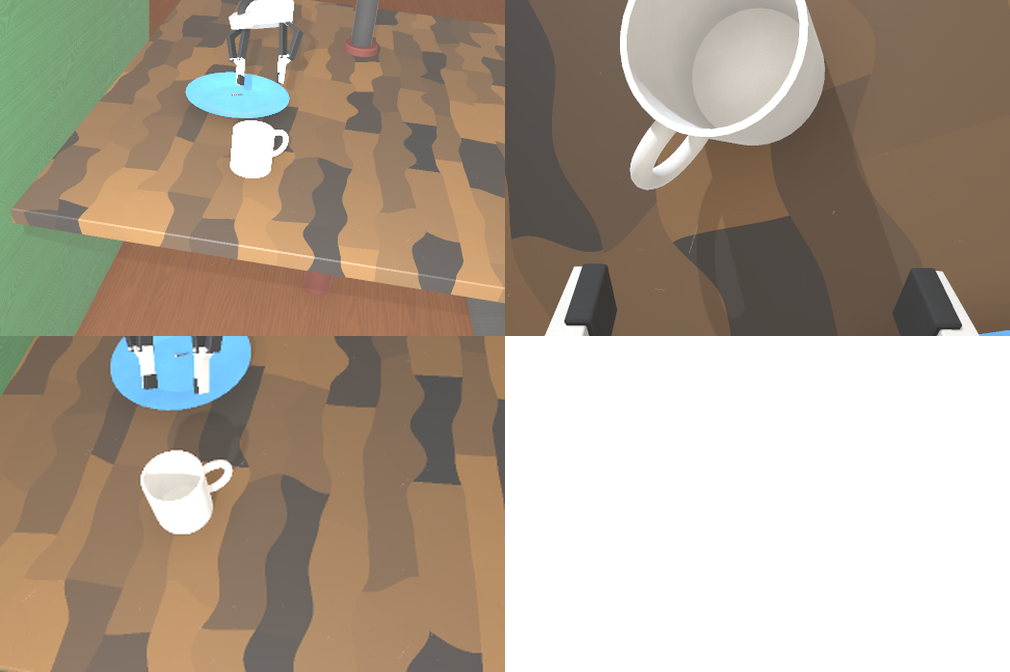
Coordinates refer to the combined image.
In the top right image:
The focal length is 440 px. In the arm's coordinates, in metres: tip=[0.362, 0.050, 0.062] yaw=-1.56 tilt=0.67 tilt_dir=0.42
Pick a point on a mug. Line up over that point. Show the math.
Mug: at (718, 51)
Going straight down, the gripper lands at: (810, 225)
Offset right in the image ≈ -0.052 m
Offset up in the image ≈ 0.093 m
Image right, in the arm's axes = (cos(yaw), sin(yaw)) = (cos(-1.56), sin(-1.56)) = (0.011, -1.000)
Image up, in the arm's axes = (-sin(yaw), cos(yaw)) = (1.000, 0.011)
Move = offset right × image right + offset up × image up = -0.052 × (0.011, -1.000) + 0.093 × (1.000, 0.011) = (0.092, 0.053) m
Goal = tip + move = (0.362, 0.050) + (0.092, 0.053) = (0.454, 0.103) m
Length of the move = √(0.092² + 0.053²) = 0.106 m
Lined up already (within 0.02 m)? 0.106 ≥ 0.02, so no
